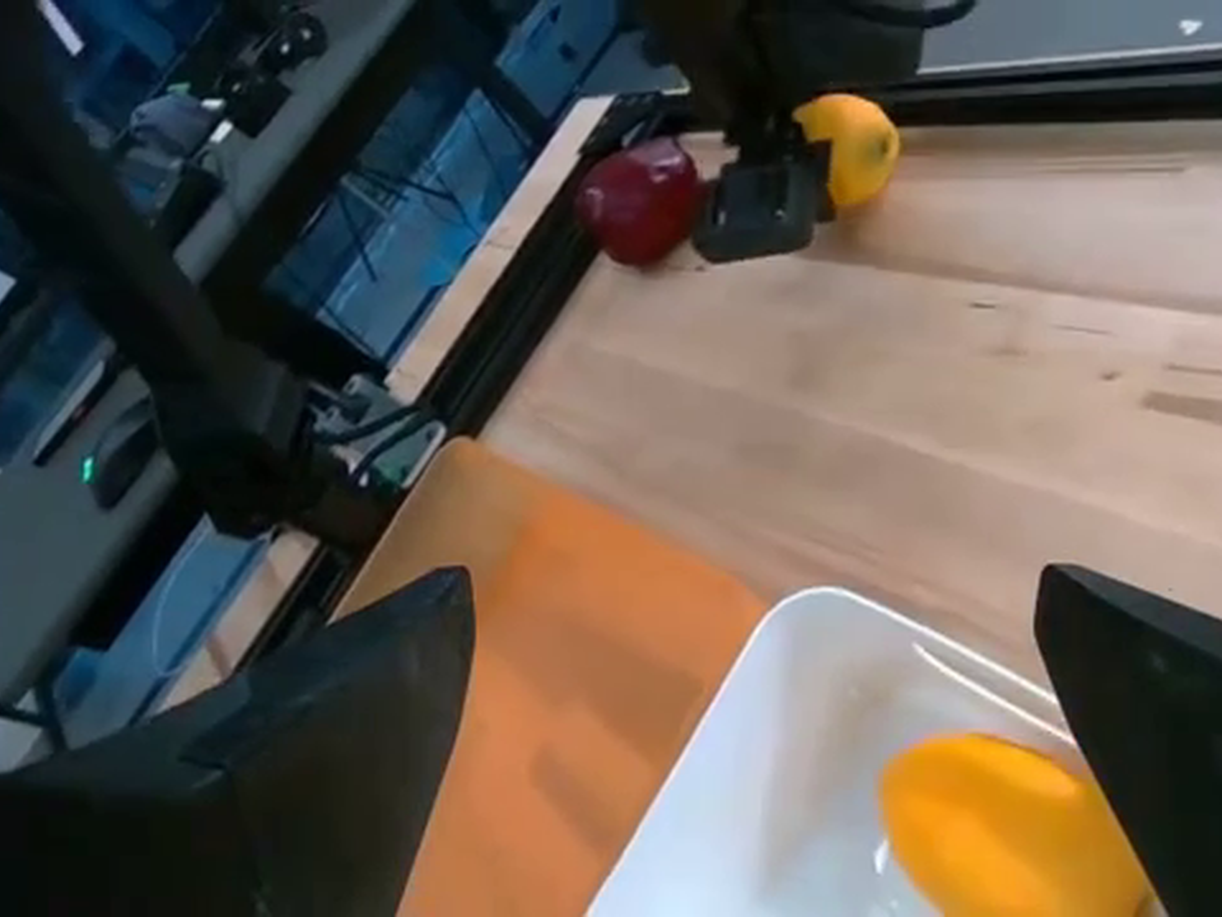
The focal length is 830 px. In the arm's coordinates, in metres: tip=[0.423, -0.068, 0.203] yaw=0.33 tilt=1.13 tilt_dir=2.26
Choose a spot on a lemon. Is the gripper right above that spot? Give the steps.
Lemon: at (851, 143)
Where the gripper would land: (1161, 870)
Gap right in the picture ≈ -0.031 m
Gap up in the picture ≈ 0.344 m
Picture right, in the arm's axes = (cos(yaw), sin(yaw)) = (cos(0.33), sin(0.33)) = (0.946, 0.324)
Picture up, in the arm's axes = (-sin(yaw), cos(yaw)) = (-0.324, 0.946)
Move = gap right × picture right + gap up × picture up = -0.031 × (0.946, 0.324) + 0.344 × (-0.324, 0.946) = (-0.141, 0.315) m
Goal = tip + move = (0.423, -0.068) + (-0.141, 0.315) = (0.282, 0.247) m
Distance to move = √((-0.141)² + 0.315²) = 0.345 m
Lined up (within 0.02 m)? 0.345 ≥ 0.02, so no
